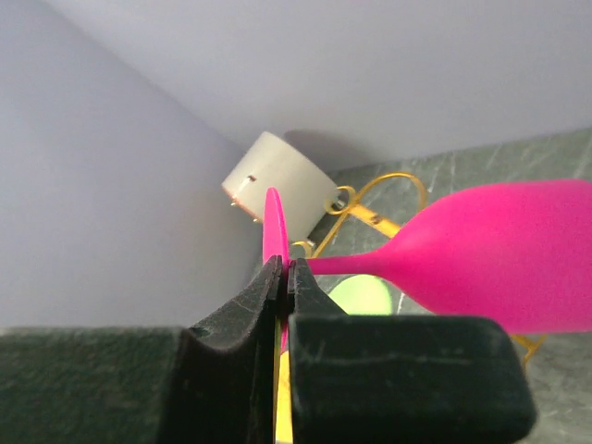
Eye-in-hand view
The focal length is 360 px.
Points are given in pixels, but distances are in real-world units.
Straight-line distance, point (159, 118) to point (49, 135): 9.8 inches.
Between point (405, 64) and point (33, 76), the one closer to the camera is point (405, 64).
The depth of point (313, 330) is 1.3 inches.
